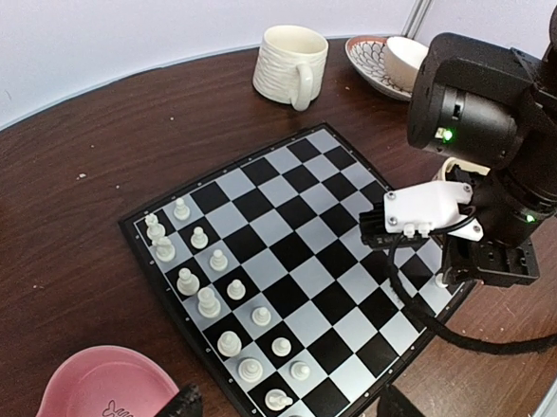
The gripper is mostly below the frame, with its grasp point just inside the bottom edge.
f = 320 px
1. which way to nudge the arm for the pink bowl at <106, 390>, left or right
Left
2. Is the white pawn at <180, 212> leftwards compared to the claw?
Yep
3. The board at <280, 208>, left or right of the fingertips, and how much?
Left 11 mm
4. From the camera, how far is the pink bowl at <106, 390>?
About 220 mm
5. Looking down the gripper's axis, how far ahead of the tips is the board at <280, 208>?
About 244 mm
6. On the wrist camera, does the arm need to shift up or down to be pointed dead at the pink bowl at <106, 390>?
Down
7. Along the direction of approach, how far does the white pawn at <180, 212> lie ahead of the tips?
About 215 mm
